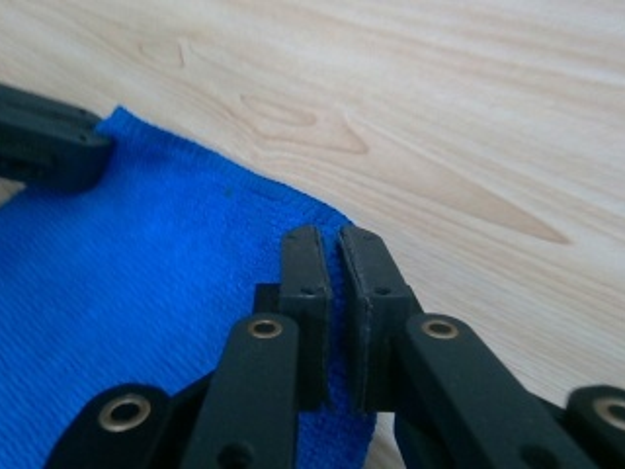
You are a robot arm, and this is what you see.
<question>For this photo, is the surface at (584, 69) or the surface at (397, 212) closer to the camera?</question>
<answer>The surface at (397, 212)</answer>
<question>Which of the surface at (125, 42) and the surface at (520, 86) is at the greater distance from the camera?</question>
<answer>The surface at (125, 42)</answer>
<question>Which object, the surface at (262, 73) or the surface at (317, 288), has more distance to the camera?</question>
<answer>The surface at (262, 73)</answer>
<question>Looking at this photo, what's the depth of the surface at (55, 411)? (Unit: cm)</question>
<answer>9.5 centimetres</answer>
<question>How much is the distance from the surface at (584, 69) to the surface at (397, 212)? (Unit: cm)</question>
<answer>10.2 centimetres</answer>
<question>Distance, the surface at (262, 73) to the surface at (520, 86)? (Unit: cm)</question>
<answer>10.6 centimetres</answer>
<question>what's the real distance the surface at (55, 411) to the surface at (317, 288)
(Unit: cm)</question>
<answer>7.0 centimetres</answer>
